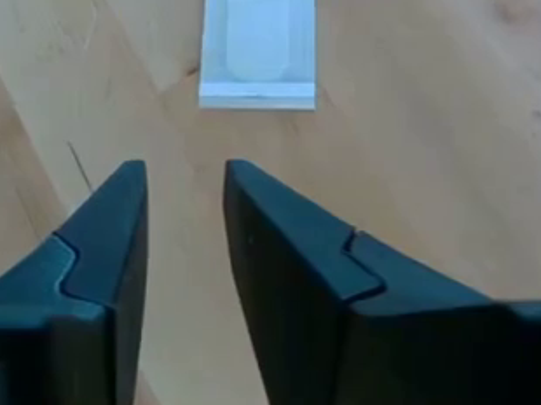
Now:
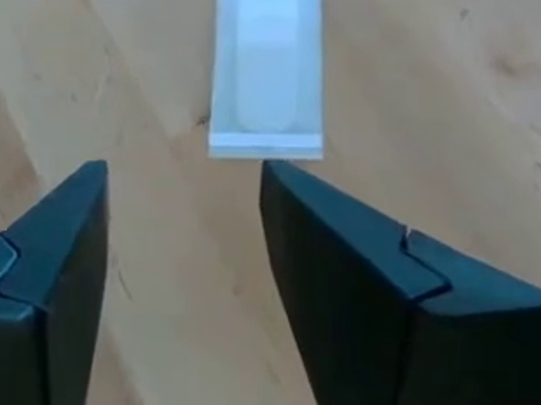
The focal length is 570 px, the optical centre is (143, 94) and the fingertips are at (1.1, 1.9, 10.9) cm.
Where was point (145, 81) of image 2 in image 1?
[134, 31]
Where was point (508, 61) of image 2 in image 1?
[508, 7]
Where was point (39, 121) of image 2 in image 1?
[26, 75]
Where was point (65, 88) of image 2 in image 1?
[51, 40]
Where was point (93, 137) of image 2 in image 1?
[81, 90]
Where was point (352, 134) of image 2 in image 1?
[346, 80]
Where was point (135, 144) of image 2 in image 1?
[123, 96]
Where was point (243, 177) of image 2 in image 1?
[235, 127]
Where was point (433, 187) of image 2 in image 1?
[427, 136]
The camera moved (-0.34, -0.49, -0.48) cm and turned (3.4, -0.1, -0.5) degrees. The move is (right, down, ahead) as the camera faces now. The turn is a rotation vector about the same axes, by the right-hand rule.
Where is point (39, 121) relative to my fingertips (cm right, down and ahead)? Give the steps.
In image 1: (26, 75)
Lens distortion: small
With the camera's turn undone = (26, 75) rotated by (-3.4, 0.1, 0.5) degrees = (27, 108)
Disparity in y = 108 - 121 = -13 px
Pixels from centre = 108 - 94 = 14 px
Depth = (focal length × move down - pixels from centre × move ahead) / disparity = (570 × (-0.49) - 14 × (-0.48)) / (-13) = (-279.3 - (-6.72)) / (-13) = -272.58 / (-13) = 21.0 cm
Right of the camera = (x - centre x) × depth / focal length = (39 - 143) × 21.0 / 570 = -3.8 cm
Down from the camera = (y - centre y) × depth / focal length = (121 - 94) × 21.0 / 570 = 1.0 cm
Offset = (right, down, depth) - fingertips = (-3.8, 1.0, 21.0) - (1.1, 1.9, 10.9) = (-4.9, -0.9, 10.1) cm
Would the fingertips close on that exact spot? no
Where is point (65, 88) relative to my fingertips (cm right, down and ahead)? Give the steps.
In image 1: (51, 40)
Lens distortion: small
With the camera's turn undone = (51, 40) rotated by (-3.4, 0.1, 0.5) degrees = (53, 73)
Disparity in y = 73 - 88 = -15 px
Pixels from centre = 73 - 94 = -21 px
Depth = (focal length × move down - pixels from centre × move ahead) / disparity = (570 × (-0.49) - (-21) × (-0.48)) / (-15) = (-279.3 - 10.08) / (-15) = -289.38 / (-15) = 19.3 cm
Right of the camera = (x - centre x) × depth / focal length = (65 - 143) × 19.3 / 570 = -2.6 cm
Down from the camera = (y - centre y) × depth / focal length = (88 - 94) × 19.3 / 570 = -0.2 cm
Offset = (right, down, depth) - fingertips = (-2.6, -0.2, 19.3) - (1.1, 1.9, 10.9) = (-3.7, -2.1, 8.4) cm
Would the fingertips close on that exact spot? no
